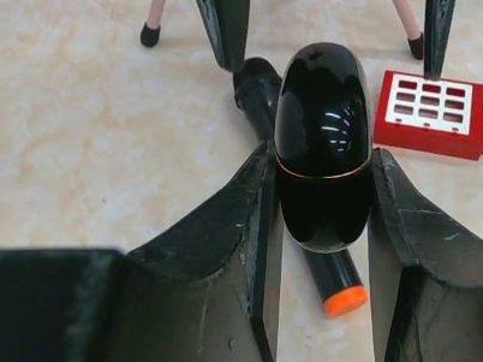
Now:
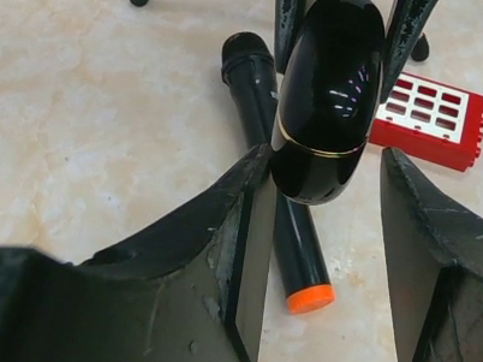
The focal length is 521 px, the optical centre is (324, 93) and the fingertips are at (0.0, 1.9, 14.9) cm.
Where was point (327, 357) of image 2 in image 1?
[366, 356]
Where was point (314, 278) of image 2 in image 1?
[345, 281]
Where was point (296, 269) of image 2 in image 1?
[328, 274]
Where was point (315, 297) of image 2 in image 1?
[349, 299]
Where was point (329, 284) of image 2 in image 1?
[361, 285]
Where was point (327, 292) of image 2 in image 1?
[360, 293]
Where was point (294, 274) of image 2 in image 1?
[327, 279]
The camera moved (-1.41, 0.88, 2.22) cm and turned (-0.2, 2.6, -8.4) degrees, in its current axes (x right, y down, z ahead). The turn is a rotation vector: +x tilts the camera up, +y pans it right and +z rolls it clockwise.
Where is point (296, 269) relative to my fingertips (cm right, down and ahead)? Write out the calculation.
In image 1: (328, 274)
Lens distortion: small
With the camera's turn undone = (328, 274) rotated by (0.2, -2.6, 8.4) degrees = (278, 269)
Disparity in x = 278 - 296 = -18 px
Pixels from centre = 278 - 324 = -46 px
Depth = (focal length * move right - pixels from centre * move ahead) / disparity = (521 * (-1.41) - (-46) * 2.22) / (-18) = (-734.61 - (-102.12)) / (-18) = -632.49 / (-18) = 35.1 cm
Right of the camera = (x - centre x) * depth / focal length = (296 - 324) * 35.1 / 521 = -1.9 cm
Down from the camera = (y - centre y) * depth / focal length = (269 - 93) * 35.1 / 521 = 11.9 cm
From the fingertips = (right, down, depth) - fingertips = (-1.9, 11.9, 35.1) - (0.0, 1.9, 14.9) = (-1.9, 10.0, 20.2) cm
Between the fingers? no
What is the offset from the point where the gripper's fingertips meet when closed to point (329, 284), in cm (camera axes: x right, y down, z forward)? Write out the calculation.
In image 1: (361, 285)
Lens distortion: small
With the camera's turn undone = (361, 285) rotated by (0.2, -2.6, 8.4) degrees = (309, 284)
Disparity in x = 309 - 329 = -20 px
Pixels from centre = 309 - 324 = -15 px
Depth = (focal length * move right - pixels from centre * move ahead) / disparity = (521 * (-1.41) - (-15) * 2.22) / (-20) = (-734.61 - (-33.3)) / (-20) = -701.31 / (-20) = 35.1 cm
Right of the camera = (x - centre x) * depth / focal length = (329 - 324) * 35.1 / 521 = 0.3 cm
Down from the camera = (y - centre y) * depth / focal length = (284 - 93) * 35.1 / 521 = 12.9 cm
From the fingertips = (right, down, depth) - fingertips = (0.3, 12.9, 35.1) - (0.0, 1.9, 14.9) = (0.3, 11.0, 20.2) cm
Between the fingers? no
